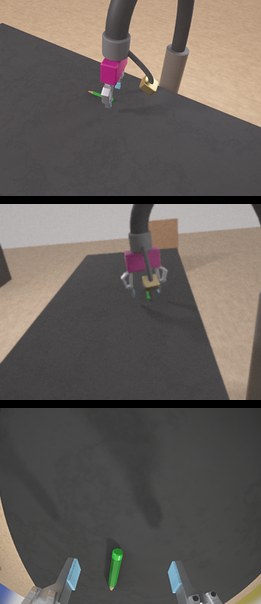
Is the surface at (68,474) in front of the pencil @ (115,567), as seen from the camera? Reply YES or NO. YES.
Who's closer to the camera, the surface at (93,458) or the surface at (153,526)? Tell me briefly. The nearer one is the surface at (93,458).
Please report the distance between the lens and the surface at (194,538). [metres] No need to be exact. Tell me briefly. Its depth is about 0.12 m.
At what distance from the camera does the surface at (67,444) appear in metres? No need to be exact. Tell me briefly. 0.08 m.
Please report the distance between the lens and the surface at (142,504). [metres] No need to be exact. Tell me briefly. Depth: 0.10 m.
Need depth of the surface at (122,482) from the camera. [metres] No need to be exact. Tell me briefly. Around 0.09 m.
